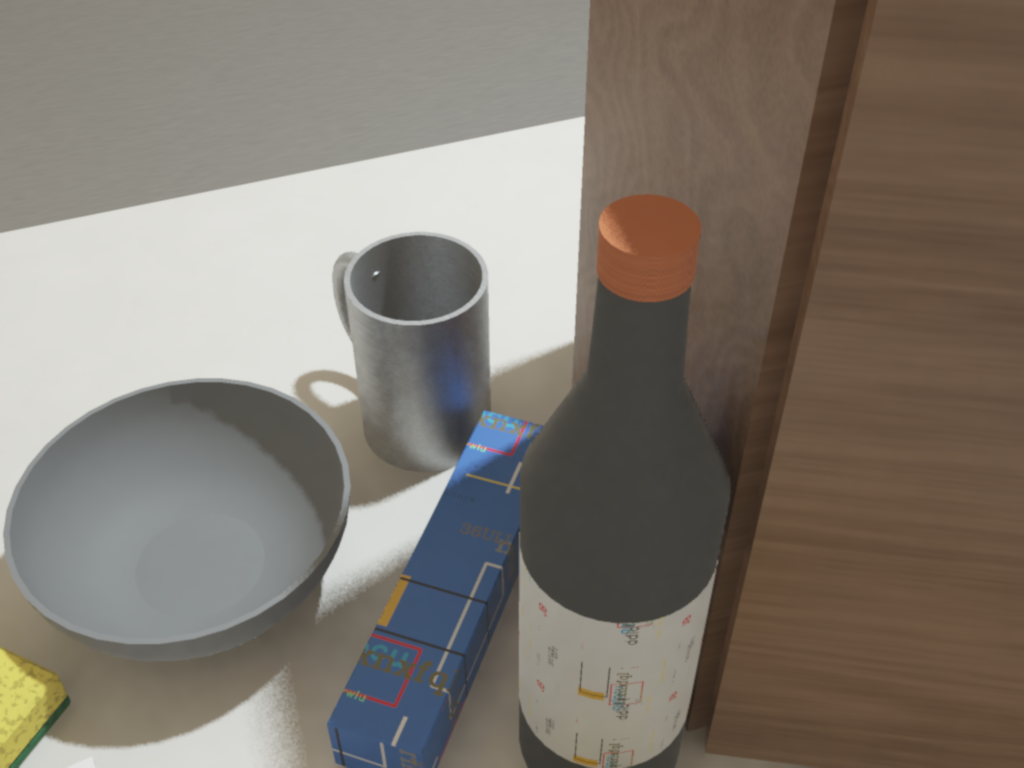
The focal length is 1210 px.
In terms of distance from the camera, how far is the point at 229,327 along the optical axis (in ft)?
2.519

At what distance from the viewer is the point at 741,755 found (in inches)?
21.87

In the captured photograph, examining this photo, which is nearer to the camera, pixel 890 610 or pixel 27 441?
pixel 890 610

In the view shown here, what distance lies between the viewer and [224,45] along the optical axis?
2.805 m

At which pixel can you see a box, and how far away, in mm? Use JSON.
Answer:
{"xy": [439, 611], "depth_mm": 572}

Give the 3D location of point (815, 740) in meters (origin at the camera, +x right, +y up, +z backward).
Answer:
(0.135, -0.159, -0.537)

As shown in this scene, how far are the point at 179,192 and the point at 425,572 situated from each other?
1977 millimetres

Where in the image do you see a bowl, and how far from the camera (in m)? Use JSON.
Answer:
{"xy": [179, 518], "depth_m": 0.654}

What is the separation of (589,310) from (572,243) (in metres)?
0.250

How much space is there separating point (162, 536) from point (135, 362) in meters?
0.145

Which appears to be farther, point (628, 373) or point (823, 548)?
point (823, 548)

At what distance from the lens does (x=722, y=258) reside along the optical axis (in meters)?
0.410

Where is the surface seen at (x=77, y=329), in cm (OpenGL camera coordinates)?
(-27.6, 3.5, -76.7)

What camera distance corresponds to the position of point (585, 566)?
1.365 feet

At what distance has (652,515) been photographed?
40.3 cm

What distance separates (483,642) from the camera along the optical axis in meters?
0.588

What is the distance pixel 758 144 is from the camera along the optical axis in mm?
365

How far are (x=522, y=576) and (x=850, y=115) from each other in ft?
0.730

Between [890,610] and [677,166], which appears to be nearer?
[677,166]
